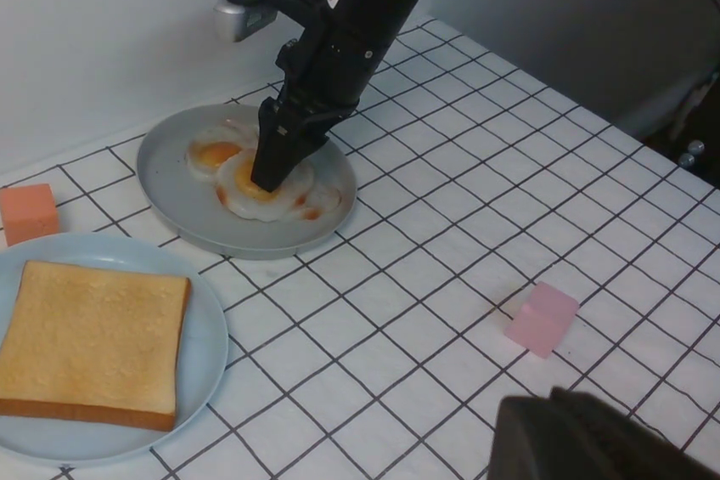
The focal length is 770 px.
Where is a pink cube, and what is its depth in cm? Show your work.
Pixel: (540, 324)
Edge pixels: (525, 347), (560, 291)
Size in the image = sqrt((560 - 525)^2 + (347 - 291)^2) = 66 px
Real size: about 4.9 cm
Depth = focal length * real size / size in the image = 770 * 4.9 / 66 = 57.2 cm
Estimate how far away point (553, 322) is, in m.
0.55
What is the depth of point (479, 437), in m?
0.51
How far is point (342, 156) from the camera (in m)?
0.69
